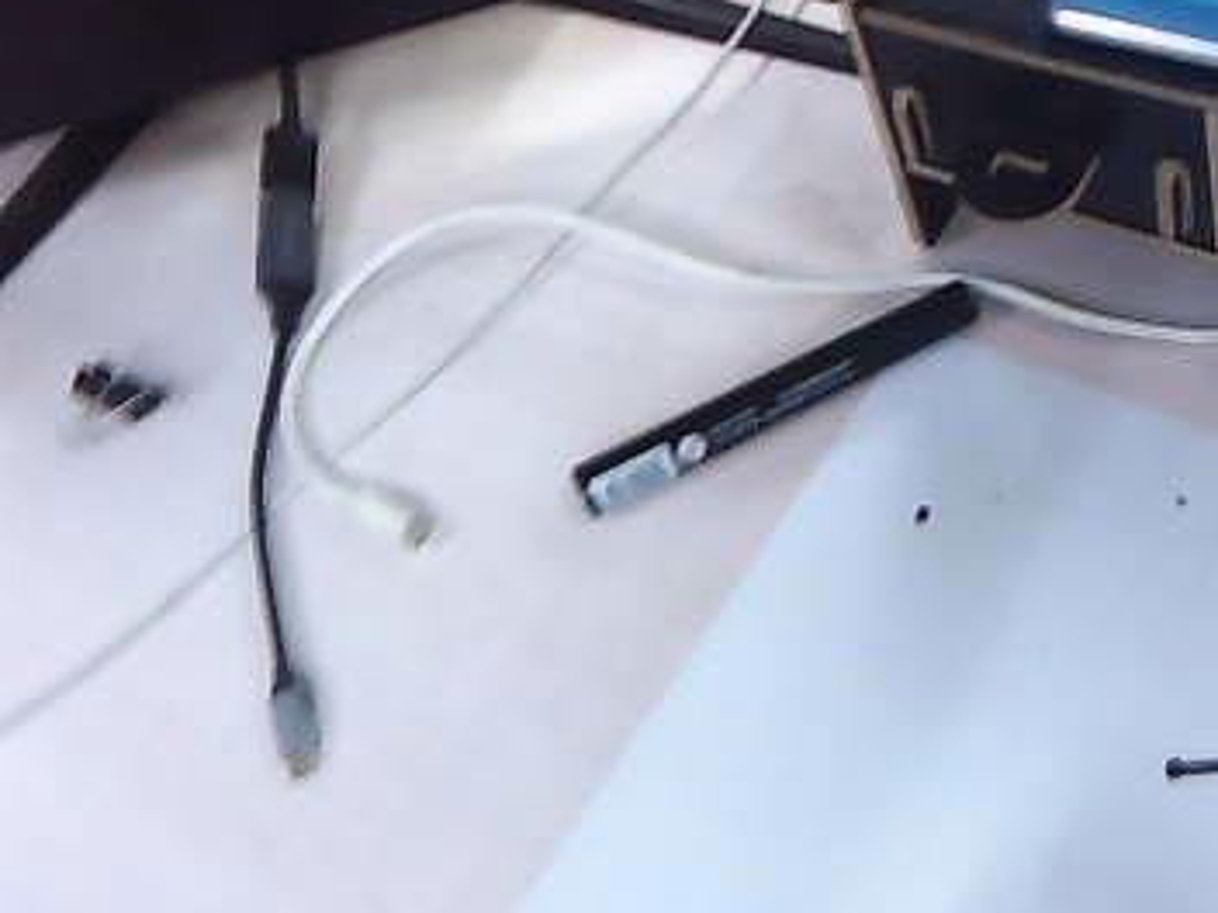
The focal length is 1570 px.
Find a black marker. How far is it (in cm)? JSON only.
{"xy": [662, 454], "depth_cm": 49.0}
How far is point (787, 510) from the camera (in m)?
0.485
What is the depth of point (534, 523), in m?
0.507
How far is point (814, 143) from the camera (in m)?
0.562
